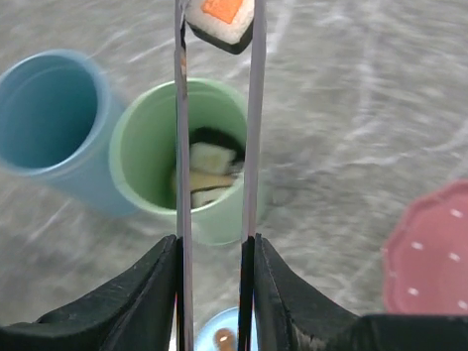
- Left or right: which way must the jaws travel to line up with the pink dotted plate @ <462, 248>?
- right
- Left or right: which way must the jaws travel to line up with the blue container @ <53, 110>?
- left
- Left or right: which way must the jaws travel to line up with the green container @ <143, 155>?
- left
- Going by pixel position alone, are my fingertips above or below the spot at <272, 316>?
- above
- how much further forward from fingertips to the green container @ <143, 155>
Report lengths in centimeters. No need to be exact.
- 16cm
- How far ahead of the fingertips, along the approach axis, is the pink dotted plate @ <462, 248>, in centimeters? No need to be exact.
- 12cm
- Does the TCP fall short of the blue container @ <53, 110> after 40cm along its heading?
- nope
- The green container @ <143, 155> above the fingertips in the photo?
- yep
